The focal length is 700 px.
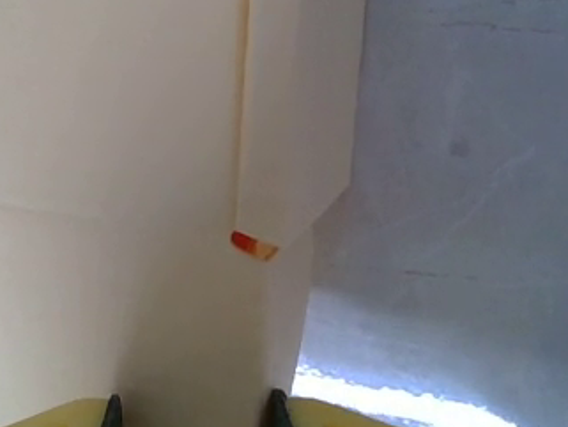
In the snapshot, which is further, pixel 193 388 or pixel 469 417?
pixel 469 417

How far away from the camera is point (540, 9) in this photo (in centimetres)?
10.2

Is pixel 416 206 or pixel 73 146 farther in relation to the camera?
pixel 416 206

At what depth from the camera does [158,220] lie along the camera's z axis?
85 millimetres

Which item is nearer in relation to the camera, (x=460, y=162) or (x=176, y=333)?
(x=176, y=333)

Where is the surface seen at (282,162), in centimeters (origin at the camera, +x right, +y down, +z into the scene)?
(0.0, -0.6, 7.9)

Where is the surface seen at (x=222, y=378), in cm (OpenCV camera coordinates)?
(-0.8, 2.0, 8.8)

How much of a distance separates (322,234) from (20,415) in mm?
56

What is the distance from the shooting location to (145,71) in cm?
8.0

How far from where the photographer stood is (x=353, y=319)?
0.395 feet

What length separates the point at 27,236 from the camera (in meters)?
0.092

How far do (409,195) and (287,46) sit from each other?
0.045 meters

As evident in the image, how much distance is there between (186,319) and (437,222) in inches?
1.81

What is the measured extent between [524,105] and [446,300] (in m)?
0.032

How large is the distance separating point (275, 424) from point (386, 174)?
45 millimetres

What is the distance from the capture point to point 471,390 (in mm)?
117

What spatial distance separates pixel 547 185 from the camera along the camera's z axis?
0.107 m

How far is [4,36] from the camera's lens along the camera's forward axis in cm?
8.6

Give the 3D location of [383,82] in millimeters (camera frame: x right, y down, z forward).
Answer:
(15, -21, 111)

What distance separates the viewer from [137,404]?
3.63 inches

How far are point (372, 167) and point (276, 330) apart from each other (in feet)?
0.118
